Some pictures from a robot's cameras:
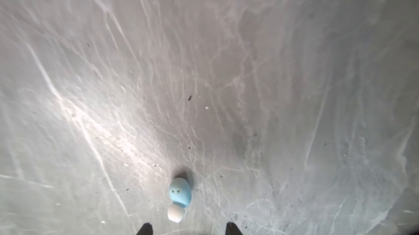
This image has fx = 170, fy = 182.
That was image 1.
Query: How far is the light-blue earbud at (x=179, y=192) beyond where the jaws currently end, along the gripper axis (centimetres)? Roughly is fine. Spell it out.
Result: three centimetres
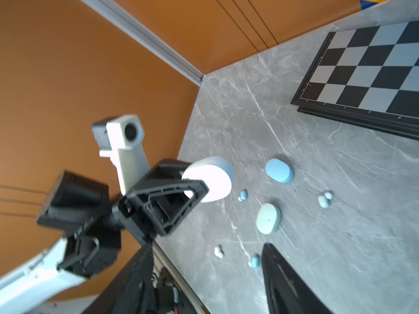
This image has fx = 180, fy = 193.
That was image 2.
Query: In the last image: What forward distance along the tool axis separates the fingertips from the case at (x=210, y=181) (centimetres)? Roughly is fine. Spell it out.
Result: nine centimetres
